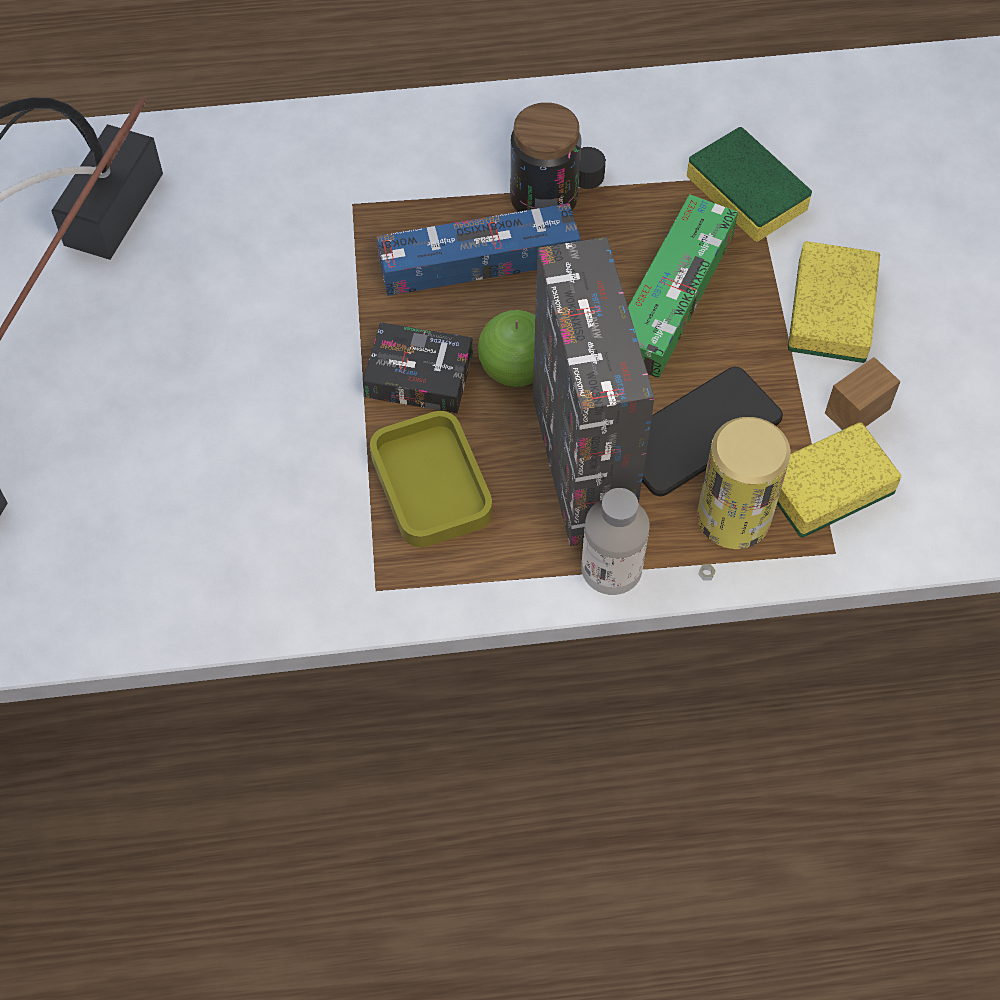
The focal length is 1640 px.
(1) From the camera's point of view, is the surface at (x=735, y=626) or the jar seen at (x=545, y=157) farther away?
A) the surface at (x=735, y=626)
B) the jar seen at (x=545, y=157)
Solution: A)
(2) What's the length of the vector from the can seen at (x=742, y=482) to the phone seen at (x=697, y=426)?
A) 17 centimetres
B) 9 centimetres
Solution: A)
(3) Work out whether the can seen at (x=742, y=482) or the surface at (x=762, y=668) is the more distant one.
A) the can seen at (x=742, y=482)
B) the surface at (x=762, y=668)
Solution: B)
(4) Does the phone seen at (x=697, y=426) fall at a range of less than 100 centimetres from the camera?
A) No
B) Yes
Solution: A)
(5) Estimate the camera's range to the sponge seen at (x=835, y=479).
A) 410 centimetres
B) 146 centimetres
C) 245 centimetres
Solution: B)
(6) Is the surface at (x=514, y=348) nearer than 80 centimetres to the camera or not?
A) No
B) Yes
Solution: A)
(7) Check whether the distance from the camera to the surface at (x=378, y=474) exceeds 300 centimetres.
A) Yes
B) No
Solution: B)
